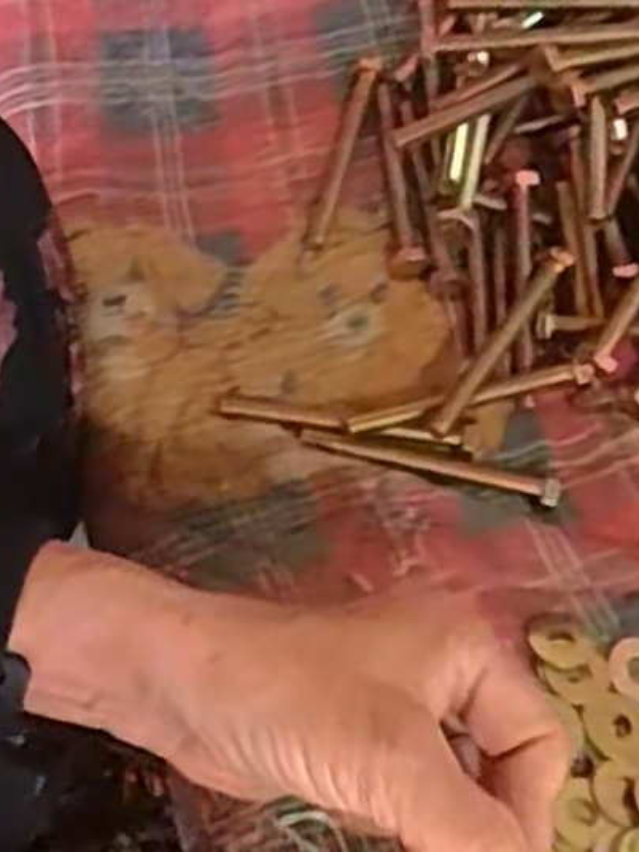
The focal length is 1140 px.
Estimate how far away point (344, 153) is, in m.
0.518
